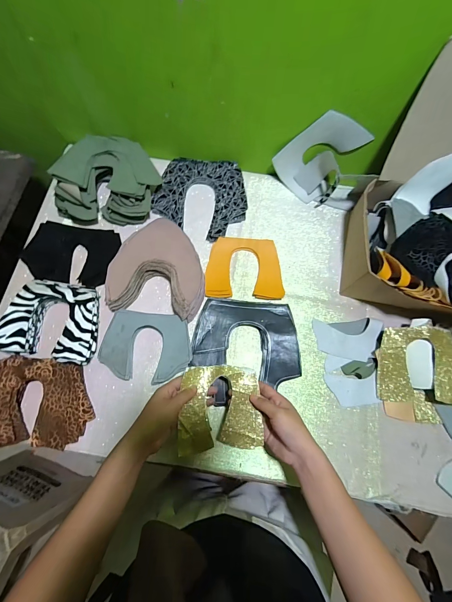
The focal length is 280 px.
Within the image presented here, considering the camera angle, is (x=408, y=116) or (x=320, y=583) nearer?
(x=320, y=583)

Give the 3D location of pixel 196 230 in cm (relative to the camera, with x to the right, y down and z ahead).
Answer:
(-6.1, -14.8, 59.1)

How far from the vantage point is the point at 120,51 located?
0.453 m

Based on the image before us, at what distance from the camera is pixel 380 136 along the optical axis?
1.692 ft

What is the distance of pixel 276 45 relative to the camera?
434mm

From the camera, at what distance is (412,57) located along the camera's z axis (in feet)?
1.414

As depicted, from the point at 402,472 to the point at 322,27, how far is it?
2.303ft

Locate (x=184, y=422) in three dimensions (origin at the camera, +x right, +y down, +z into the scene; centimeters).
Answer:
(-6.4, 18.6, 43.4)

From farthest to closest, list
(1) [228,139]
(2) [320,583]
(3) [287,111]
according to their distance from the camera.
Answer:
(1) [228,139]
(3) [287,111]
(2) [320,583]

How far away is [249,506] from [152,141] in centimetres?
71.5

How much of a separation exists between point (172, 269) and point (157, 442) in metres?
0.287

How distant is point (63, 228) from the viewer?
564mm

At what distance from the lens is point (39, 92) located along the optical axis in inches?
20.83

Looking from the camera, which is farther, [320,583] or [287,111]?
[287,111]

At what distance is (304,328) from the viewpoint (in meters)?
0.536

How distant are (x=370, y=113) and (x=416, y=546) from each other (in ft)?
4.444

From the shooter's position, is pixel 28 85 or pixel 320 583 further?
pixel 28 85

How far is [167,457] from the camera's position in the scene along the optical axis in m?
0.457

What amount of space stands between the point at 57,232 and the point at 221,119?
383mm

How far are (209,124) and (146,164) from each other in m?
0.148

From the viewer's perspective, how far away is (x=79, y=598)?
0.955 ft

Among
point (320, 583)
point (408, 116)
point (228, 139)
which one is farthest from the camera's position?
point (228, 139)

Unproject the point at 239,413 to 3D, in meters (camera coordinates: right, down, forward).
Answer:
(0.021, 0.175, 0.440)
